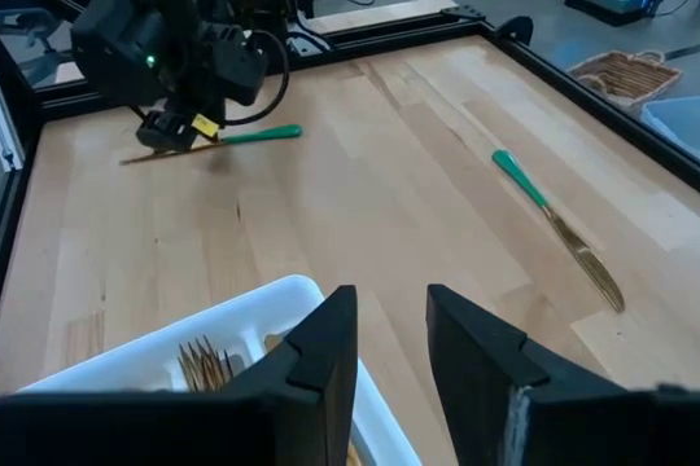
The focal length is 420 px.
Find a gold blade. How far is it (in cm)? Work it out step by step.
Location: (583, 254)
Edges: (547, 207), (624, 307)
Size in the image = sqrt((624 - 547)^2 + (307 - 207)^2) = 126 px
Actual size ≈ 12.6 cm
Depth = focal length * actual size / size in the image = 420 * 12.6 / 126 = 42.0 cm
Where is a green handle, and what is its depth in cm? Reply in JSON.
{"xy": [503, 159], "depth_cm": 50.7}
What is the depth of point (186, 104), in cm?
43.5
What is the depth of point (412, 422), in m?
0.311
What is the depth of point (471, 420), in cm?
7.7
